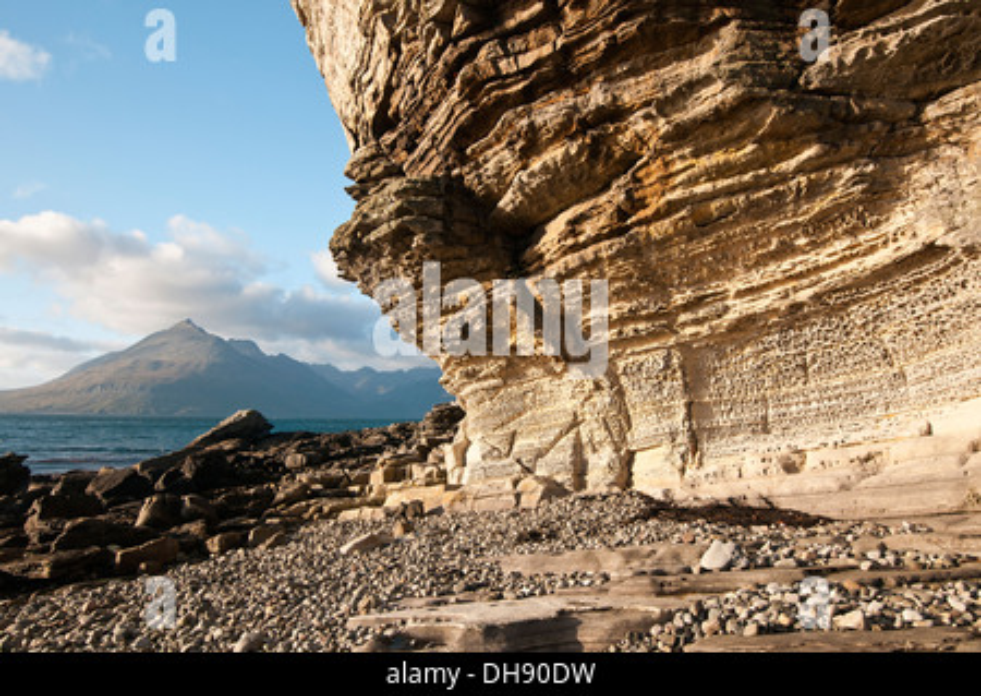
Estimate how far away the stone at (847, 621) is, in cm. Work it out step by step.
Edges: (832, 619), (865, 619)
True size ~ 34.4 cm
Apparent size = 865 - 832 = 33 px
Focal length ~ 560 px
Distance = focal length * true size / apparent size = 560 * 34.4 / 33 = 583.8 cm
